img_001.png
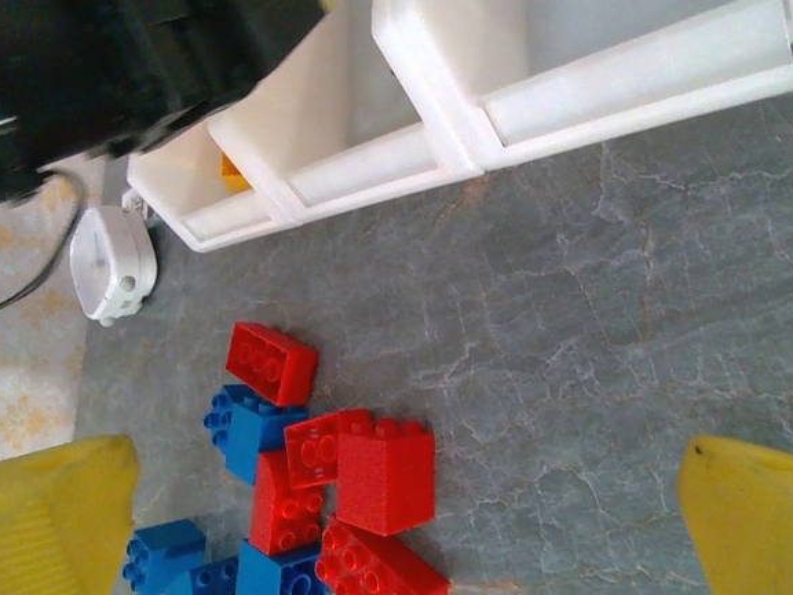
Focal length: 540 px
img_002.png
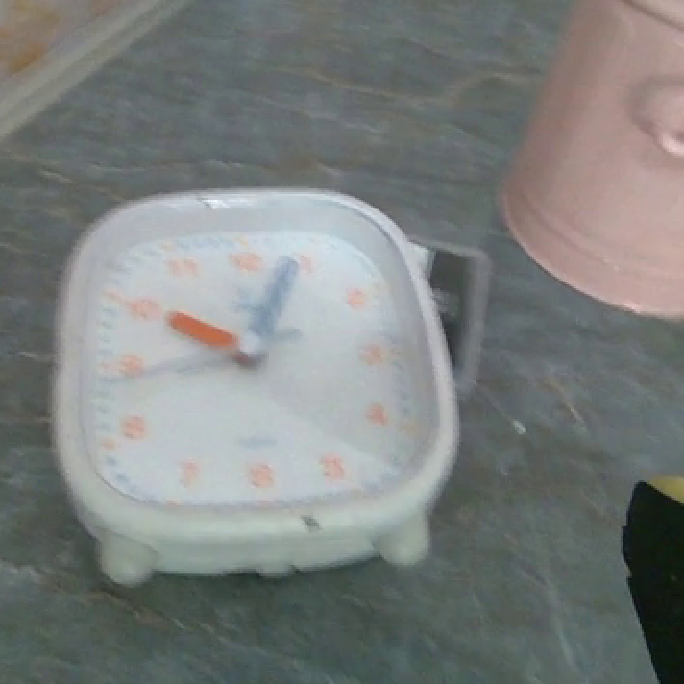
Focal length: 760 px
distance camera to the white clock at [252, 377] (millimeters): 178
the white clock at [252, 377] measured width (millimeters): 90
